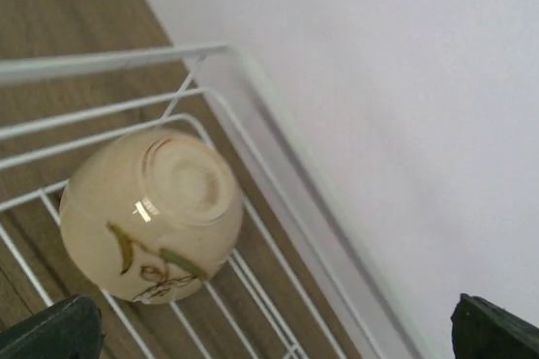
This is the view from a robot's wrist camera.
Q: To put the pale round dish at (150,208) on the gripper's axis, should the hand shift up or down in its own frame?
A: Shift down.
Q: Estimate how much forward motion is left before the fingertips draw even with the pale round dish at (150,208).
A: 10.3 cm from the fingertips.
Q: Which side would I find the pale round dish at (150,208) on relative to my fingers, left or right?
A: Left, no doubt.
